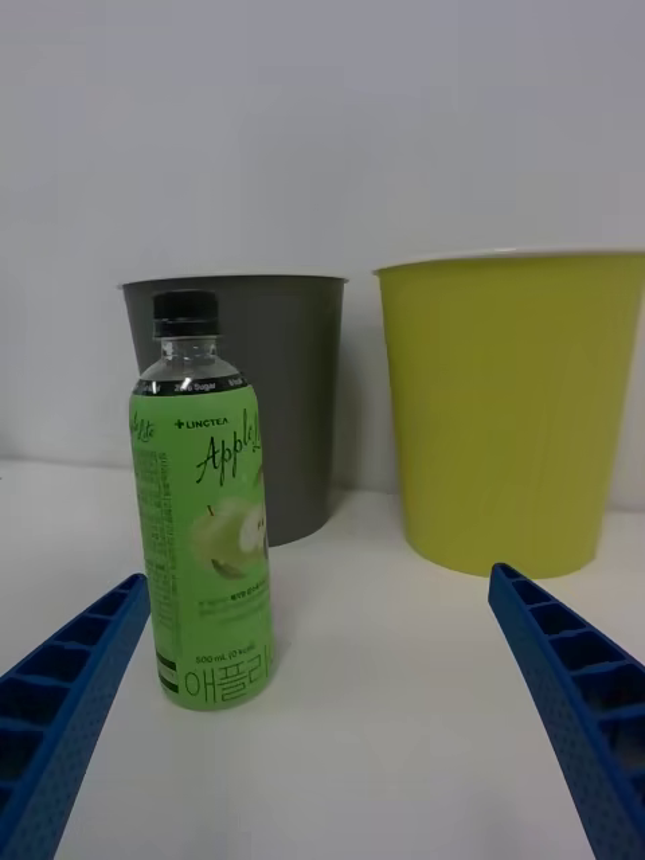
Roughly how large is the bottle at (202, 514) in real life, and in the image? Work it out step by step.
Actual size: about 20.5 cm
Edge pixels: (181, 290), (221, 708)
Size in the image = sqrt((221 - 181)^2 + (708 - 290)^2) = 420 px
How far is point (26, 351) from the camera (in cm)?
73.0
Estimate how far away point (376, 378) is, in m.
0.561
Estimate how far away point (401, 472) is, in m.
0.448
